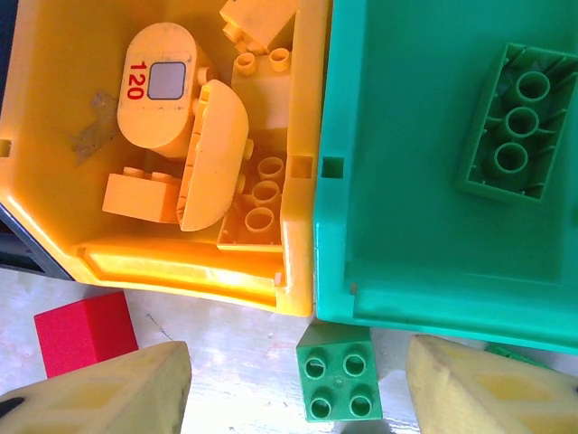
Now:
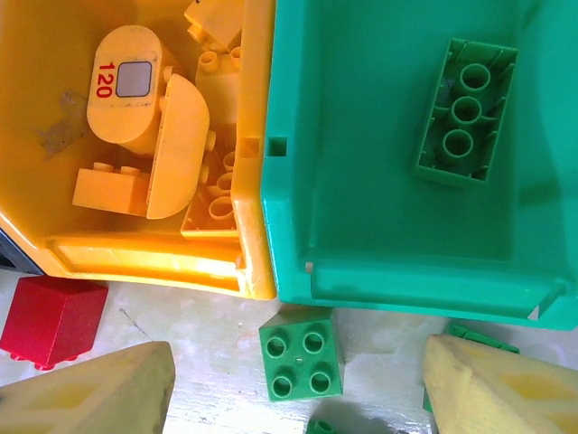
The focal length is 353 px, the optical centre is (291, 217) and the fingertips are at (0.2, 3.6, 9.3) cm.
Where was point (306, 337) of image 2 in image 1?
[346, 359]
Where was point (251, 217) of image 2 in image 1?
[300, 239]
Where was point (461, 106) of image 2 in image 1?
[515, 116]
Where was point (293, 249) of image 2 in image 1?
[340, 271]
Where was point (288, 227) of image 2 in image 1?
[339, 250]
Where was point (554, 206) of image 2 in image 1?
out of view
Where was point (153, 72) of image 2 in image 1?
[187, 74]
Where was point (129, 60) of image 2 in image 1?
[162, 60]
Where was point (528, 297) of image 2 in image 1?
out of view
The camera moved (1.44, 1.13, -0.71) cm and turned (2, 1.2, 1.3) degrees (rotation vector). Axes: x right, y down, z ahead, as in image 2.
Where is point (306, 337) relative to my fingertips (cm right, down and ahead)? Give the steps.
Same point in image 1: (346, 359)
Lens distortion: small
Corrected for the turn = (346, 359) rotated by (-2, -1.2, -1.3) degrees = (343, 372)
Disparity in x = 343 - 306 = 37 px
Pixels from centre = 343 - 291 = 52 px
Depth = (focal length * move right - pixels from centre * move ahead) / disparity = (353 * 1.44 - 52 * (-0.71)) / 37 = (508.32 - (-36.92)) / 37 = 545.24 / 37 = 14.7 cm
Right of the camera = (x - centre x) * depth / focal length = (306 - 291) * 14.7 / 353 = 0.6 cm
Down from the camera = (y - centre y) * depth / focal length = (337 - 217) * 14.7 / 353 = 5.0 cm
Offset = (right, down, depth) - fingertips = (0.6, 5.0, 14.7) - (0.2, 3.6, 9.3) = (0.4, 1.4, 5.4) cm
Between the fingers? no
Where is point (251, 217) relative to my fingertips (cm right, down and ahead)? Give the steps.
Same point in image 1: (300, 239)
Lens distortion: small
Corrected for the turn = (300, 239) rotated by (-2, -1.2, -1.3) degrees = (293, 251)
Disparity in x = 293 - 251 = 42 px
Pixels from centre = 293 - 291 = 2 px
Depth = (focal length * move right - pixels from centre * move ahead) / disparity = (353 * 1.44 - 2 * (-0.71)) / 42 = (508.32 - (-1.42)) / 42 = 509.74 / 42 = 12.1 cm
Right of the camera = (x - centre x) * depth / focal length = (251 - 291) * 12.1 / 353 = -1.4 cm
Down from the camera = (y - centre y) * depth / focal length = (217 - 217) * 12.1 / 353 = 0.0 cm
Offset = (right, down, depth) - fingertips = (-1.4, 0.0, 12.1) - (0.2, 3.6, 9.3) = (-1.6, -3.6, 2.8) cm
Between the fingers? no
